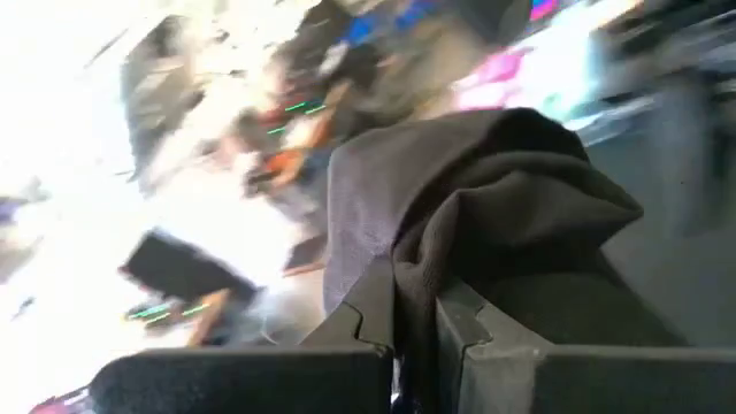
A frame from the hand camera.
The Euclidean distance from the black towel at (x=428, y=259) to point (x=285, y=159) measures 4.00 meters.
The distance from the camera to point (x=251, y=205) is 3.86 meters.
The z-distance from the camera to the black towel at (x=428, y=259) is 0.09 meters.
The depth at point (x=702, y=212) is 0.30 meters.
Along the camera's viewing axis, point (x=413, y=274) is 0.09 meters out.
